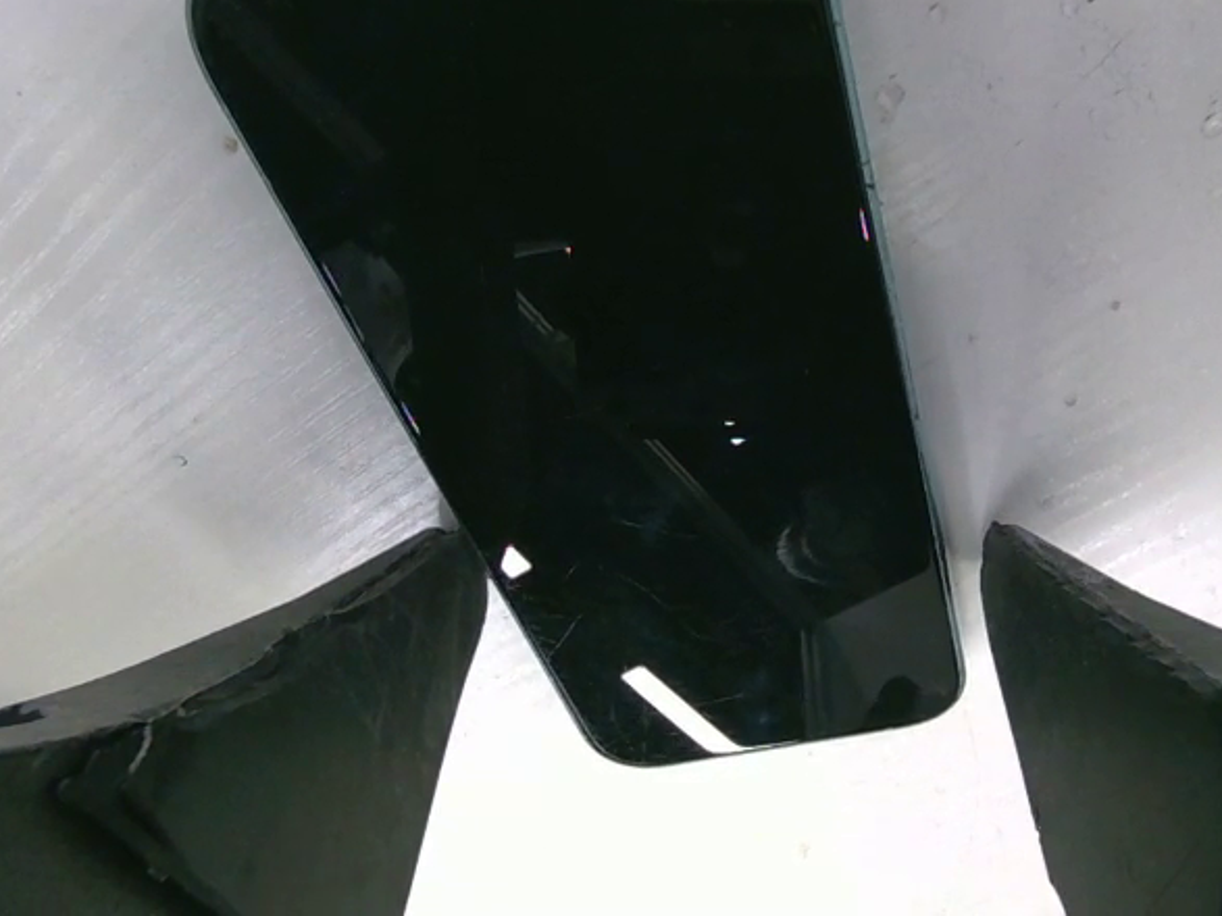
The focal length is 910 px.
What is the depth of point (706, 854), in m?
0.198
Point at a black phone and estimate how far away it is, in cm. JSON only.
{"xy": [531, 92], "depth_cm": 10.3}
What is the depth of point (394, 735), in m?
0.112
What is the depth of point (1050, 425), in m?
0.139
